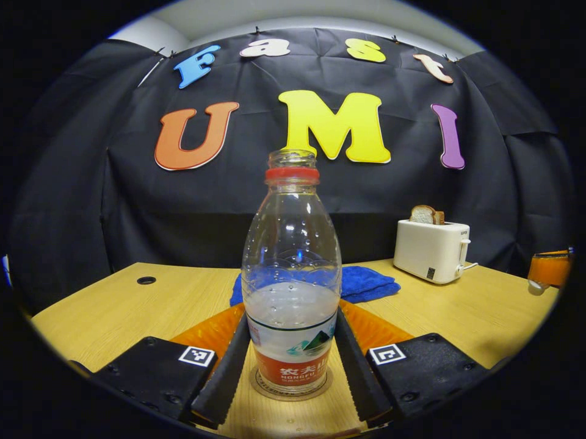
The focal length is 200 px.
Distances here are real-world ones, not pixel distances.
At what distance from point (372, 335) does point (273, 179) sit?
0.108 meters

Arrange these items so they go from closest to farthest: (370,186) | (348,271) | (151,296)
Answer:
(151,296) < (348,271) < (370,186)

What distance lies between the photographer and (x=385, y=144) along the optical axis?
0.468 m

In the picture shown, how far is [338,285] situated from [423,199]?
54.0 centimetres

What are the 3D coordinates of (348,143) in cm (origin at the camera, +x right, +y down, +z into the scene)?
(14.5, -22.8, 46.5)

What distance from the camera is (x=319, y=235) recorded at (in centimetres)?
9.5

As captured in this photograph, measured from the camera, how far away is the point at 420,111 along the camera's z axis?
0.461 m

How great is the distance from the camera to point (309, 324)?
0.088 metres

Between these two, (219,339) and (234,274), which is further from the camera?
(234,274)

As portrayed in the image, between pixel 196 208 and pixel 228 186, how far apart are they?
104mm

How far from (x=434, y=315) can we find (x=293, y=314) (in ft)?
0.877

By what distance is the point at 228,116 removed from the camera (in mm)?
458

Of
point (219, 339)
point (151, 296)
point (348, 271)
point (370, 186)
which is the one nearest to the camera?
point (219, 339)

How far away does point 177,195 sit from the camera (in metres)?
0.446

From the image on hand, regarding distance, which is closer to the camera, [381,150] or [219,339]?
[219,339]

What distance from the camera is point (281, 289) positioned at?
8.9 cm

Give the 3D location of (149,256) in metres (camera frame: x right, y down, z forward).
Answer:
(-0.434, 0.126, 0.465)

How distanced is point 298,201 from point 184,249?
482mm

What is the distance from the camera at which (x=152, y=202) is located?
17.35 inches

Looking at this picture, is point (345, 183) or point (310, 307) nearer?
point (310, 307)

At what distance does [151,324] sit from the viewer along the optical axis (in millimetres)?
184

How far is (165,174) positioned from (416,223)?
663 millimetres

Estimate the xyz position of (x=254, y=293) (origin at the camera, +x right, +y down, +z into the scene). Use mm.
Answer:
(-20, 44, 94)
